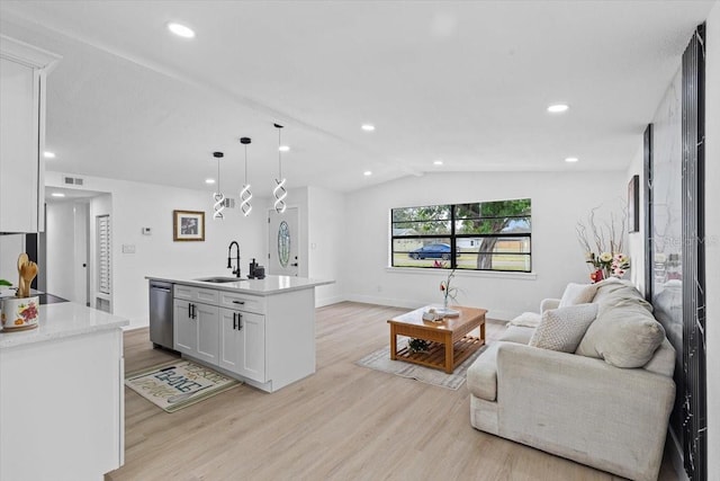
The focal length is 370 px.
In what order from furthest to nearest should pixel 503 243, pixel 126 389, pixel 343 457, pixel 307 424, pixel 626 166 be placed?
pixel 503 243 > pixel 626 166 > pixel 126 389 > pixel 307 424 > pixel 343 457

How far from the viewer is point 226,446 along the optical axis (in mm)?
2324

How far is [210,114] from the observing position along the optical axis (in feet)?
11.3

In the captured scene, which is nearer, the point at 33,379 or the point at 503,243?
the point at 33,379

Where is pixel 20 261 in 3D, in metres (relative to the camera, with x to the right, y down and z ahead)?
(-1.71, 0.11, 1.85)

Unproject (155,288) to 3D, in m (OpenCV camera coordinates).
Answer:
(-2.38, 0.56, 4.27)

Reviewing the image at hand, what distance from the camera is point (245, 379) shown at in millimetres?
3291

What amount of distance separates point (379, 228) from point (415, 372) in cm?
395

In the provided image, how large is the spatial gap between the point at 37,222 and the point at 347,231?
20.0 feet

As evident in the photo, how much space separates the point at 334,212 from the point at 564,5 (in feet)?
20.2

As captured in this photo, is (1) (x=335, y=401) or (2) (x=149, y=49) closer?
(2) (x=149, y=49)

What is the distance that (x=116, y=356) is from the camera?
197 cm

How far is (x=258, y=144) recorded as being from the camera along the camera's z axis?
4430 millimetres

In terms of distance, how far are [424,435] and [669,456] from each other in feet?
4.66

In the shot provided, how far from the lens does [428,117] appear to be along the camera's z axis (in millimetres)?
3148

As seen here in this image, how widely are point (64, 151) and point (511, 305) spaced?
6.27 meters

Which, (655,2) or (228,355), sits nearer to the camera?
(655,2)

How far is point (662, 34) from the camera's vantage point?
1619mm

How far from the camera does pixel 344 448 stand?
2.30 m

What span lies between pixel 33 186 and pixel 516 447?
3.01 metres

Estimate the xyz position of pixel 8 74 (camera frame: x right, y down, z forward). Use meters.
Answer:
(-1.59, -0.75, 1.66)

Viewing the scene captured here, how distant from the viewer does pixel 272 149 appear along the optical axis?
4664mm

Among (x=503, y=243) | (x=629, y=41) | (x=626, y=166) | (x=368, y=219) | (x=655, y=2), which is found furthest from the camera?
(x=368, y=219)
